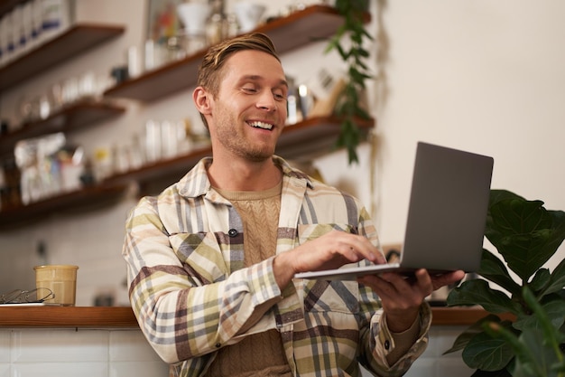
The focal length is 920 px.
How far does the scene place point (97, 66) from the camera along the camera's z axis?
5.50 meters

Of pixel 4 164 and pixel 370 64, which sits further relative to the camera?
pixel 4 164

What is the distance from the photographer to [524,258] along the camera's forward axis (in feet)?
7.45

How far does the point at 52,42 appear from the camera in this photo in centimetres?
548

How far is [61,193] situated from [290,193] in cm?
323

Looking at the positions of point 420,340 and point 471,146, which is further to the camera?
point 471,146

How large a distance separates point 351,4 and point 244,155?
57.9 inches

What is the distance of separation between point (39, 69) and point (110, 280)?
1.70m

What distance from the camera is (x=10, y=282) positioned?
20.6 ft

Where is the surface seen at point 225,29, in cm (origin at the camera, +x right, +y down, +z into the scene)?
(-26, -72, 418)

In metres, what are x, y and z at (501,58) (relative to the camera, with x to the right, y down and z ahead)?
(0.75, -0.44, 3.13)

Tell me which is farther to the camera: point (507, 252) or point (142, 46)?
point (142, 46)

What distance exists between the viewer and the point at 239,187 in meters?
2.35

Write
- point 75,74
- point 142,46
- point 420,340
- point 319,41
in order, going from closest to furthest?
point 420,340 → point 319,41 → point 142,46 → point 75,74

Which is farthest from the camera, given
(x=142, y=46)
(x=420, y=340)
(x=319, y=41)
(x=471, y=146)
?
(x=142, y=46)

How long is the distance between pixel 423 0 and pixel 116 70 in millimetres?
2017

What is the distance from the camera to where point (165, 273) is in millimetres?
2086

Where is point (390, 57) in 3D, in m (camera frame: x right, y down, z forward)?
(0.42, -0.51, 3.59)

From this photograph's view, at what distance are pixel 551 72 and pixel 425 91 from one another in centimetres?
59

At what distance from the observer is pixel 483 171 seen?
1.89m

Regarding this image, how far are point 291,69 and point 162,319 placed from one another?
7.22 ft

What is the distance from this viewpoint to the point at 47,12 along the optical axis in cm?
567

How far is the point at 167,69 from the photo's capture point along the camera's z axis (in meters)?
4.42
